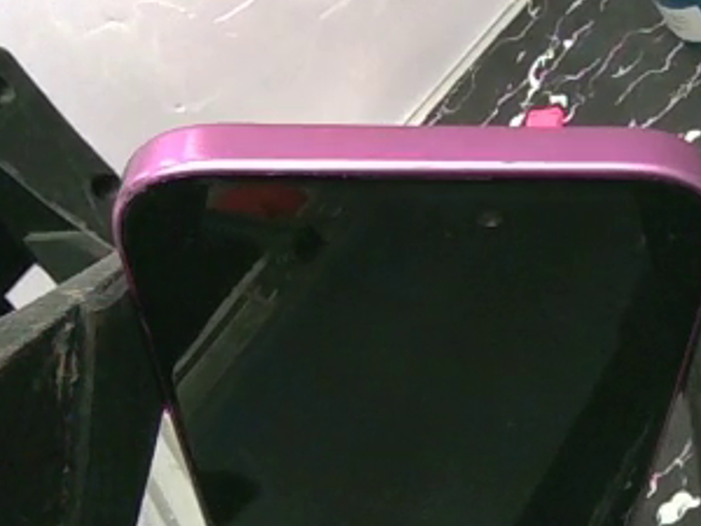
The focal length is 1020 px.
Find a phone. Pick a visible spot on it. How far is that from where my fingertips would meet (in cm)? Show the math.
Where the fingertips would meet: pixel (427, 264), depth ≈ 14.9 cm
Phone: pixel (419, 286), depth ≈ 12.0 cm
Forward = object depth - fingertip depth = 12.0 - 14.9 = -2.9 cm
Right of the fingertips ≈ 0.1 cm
Down from the fingertips ≈ -0.1 cm
Straight-line distance = √(forward² + right² + down²) = √((-2.9)² + 0.1² + (-0.1)²) = 2.9 cm
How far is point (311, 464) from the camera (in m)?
0.140
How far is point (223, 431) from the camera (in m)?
0.135
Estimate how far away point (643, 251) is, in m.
0.118
